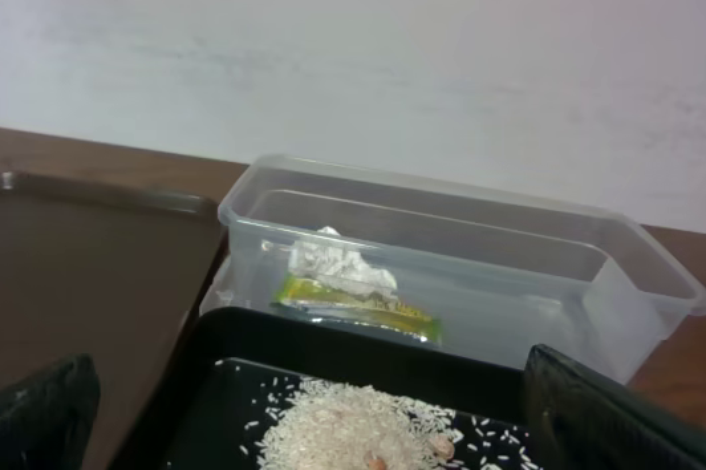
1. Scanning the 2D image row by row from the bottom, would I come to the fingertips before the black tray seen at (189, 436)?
no
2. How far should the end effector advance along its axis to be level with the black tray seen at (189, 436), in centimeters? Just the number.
11.0
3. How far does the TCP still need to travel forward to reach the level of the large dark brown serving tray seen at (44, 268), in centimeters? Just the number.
25.6
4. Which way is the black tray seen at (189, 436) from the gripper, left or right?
left
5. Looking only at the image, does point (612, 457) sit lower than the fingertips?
yes
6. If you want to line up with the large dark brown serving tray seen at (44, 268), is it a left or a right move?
left
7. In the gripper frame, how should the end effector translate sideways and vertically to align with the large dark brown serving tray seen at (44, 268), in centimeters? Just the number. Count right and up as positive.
(-22.9, -11.8)
